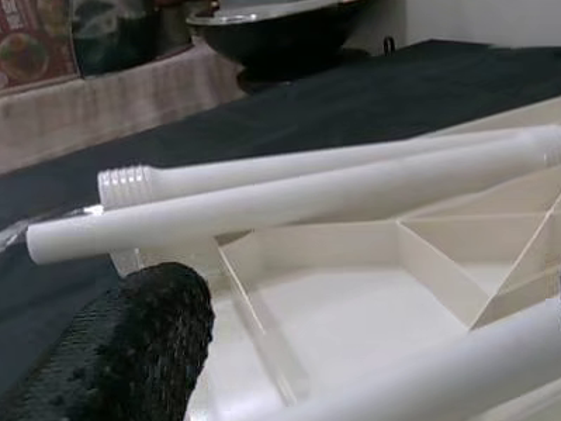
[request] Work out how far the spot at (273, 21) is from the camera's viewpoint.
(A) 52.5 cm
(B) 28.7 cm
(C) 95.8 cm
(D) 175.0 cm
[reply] C
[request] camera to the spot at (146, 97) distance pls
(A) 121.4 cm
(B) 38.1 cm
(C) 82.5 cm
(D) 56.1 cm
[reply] A
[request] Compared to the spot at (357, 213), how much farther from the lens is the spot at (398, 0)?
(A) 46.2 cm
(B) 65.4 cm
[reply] B
